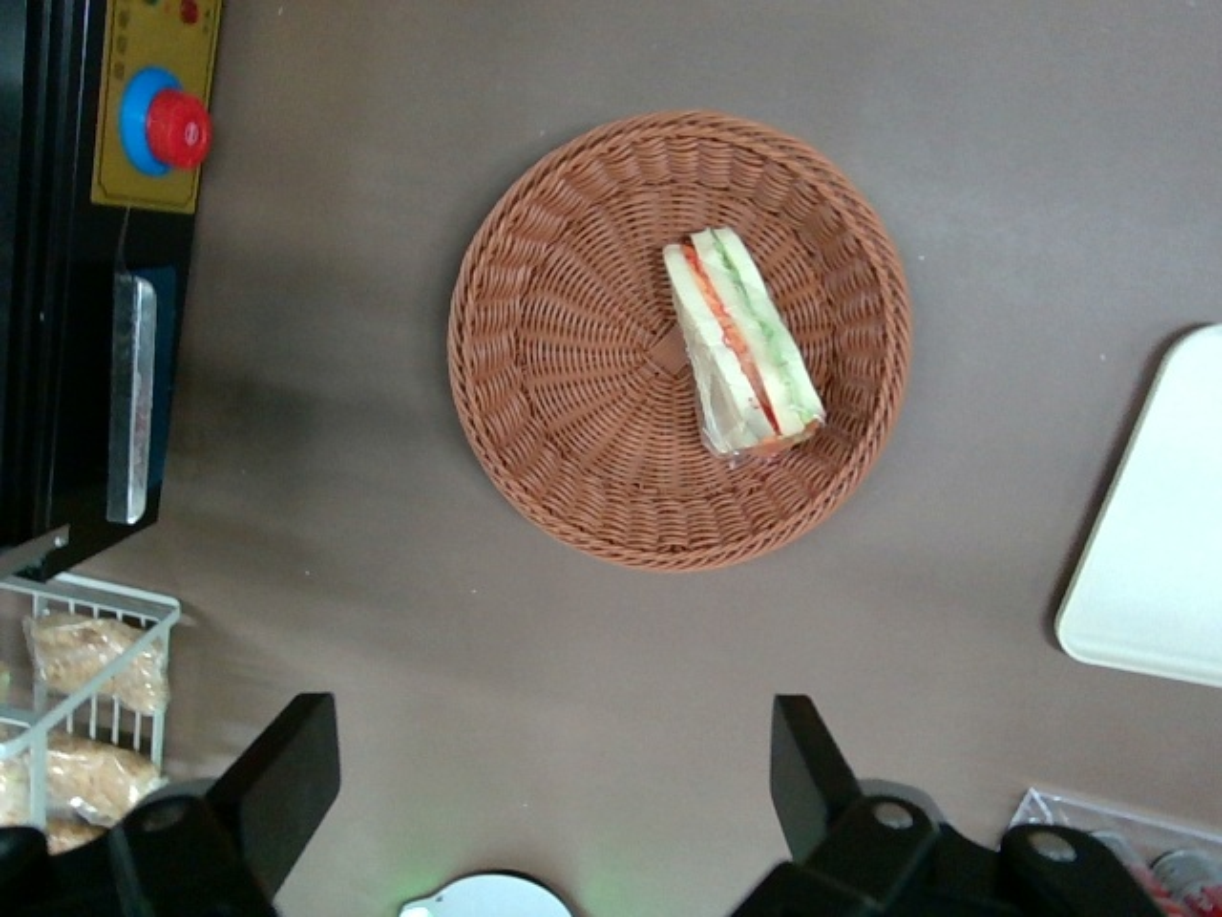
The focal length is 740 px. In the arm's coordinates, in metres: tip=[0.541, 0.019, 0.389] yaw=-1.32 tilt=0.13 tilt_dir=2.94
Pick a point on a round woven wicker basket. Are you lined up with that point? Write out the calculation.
Round woven wicker basket: pixel (569, 373)
Where the gripper would land: (625, 395)
Error right in the picture ≈ -0.039 m
Error up in the picture ≈ 0.016 m
Picture right, in the arm's axes = (cos(yaw), sin(yaw)) = (cos(-1.32), sin(-1.32)) = (0.248, -0.969)
Picture up, in the arm's axes = (-sin(yaw), cos(yaw)) = (0.969, 0.248)
Move = error right × picture right + error up × picture up = -0.039 × (0.248, -0.969) + 0.016 × (0.969, 0.248) = (0.006, 0.042) m
New position = tip + move = (0.541, 0.019) + (0.006, 0.042) = (0.547, 0.061) m
Distance to move = √(0.006² + 0.042²) = 0.042 m
Lined up (within 0.02 m)? 0.042 ≥ 0.02, so no
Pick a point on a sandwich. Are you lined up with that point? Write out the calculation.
Sandwich: pixel (757, 396)
Where the gripper would land: (625, 395)
Error right in the picture ≈ 0.078 m
Error up in the picture ≈ 0.018 m
Picture right, in the arm's axes = (cos(yaw), sin(yaw)) = (cos(-1.32), sin(-1.32)) = (0.248, -0.969)
Picture up, in the arm's axes = (-sin(yaw), cos(yaw)) = (0.969, 0.248)
Move = error right × picture right + error up × picture up = 0.078 × (0.248, -0.969) + 0.018 × (0.969, 0.248) = (0.037, -0.071) m
New position = tip + move = (0.541, 0.019) + (0.037, -0.071) = (0.578, -0.052) m
Distance to move = √(0.037² + (-0.071)²) = 0.080 m
Lined up (within 0.02 m)? 0.080 ≥ 0.02, so no
